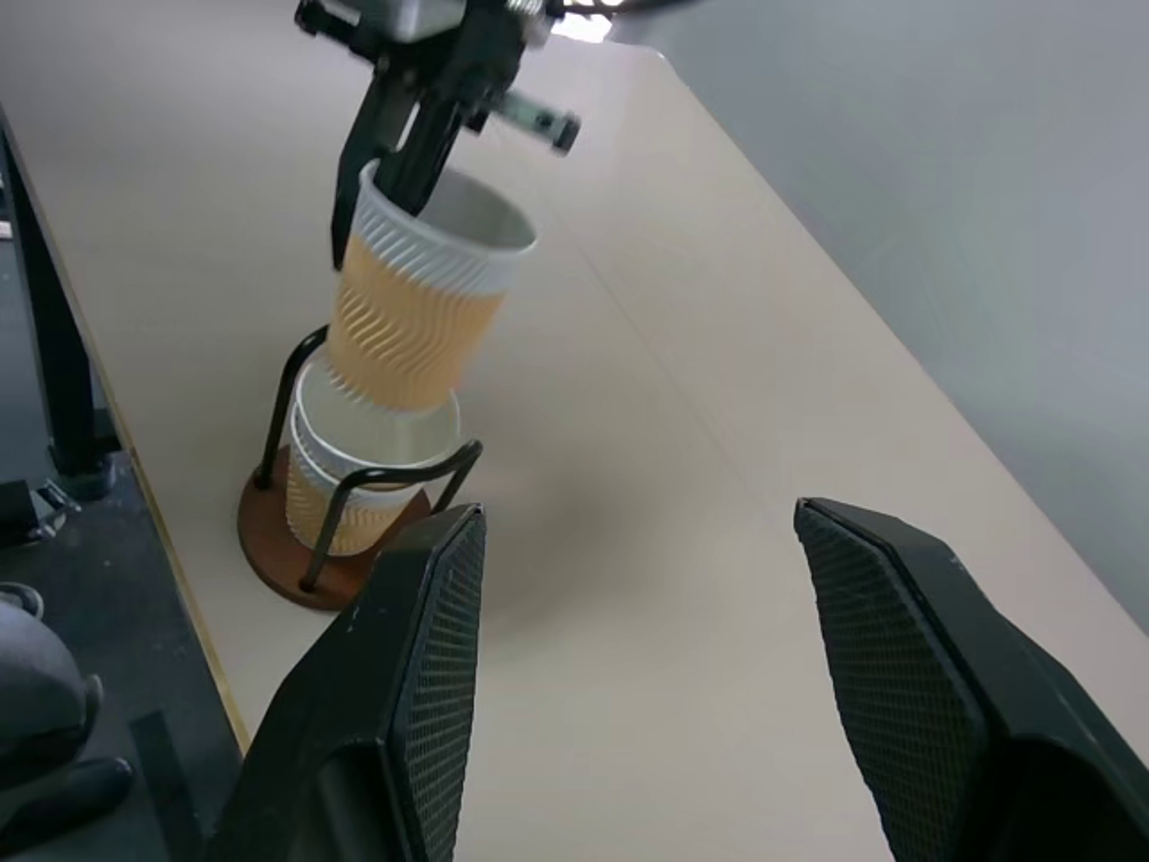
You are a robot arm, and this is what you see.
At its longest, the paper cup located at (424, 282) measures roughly 96 mm.
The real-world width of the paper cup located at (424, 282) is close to 59 mm.
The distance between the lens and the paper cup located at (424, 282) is 250 mm.
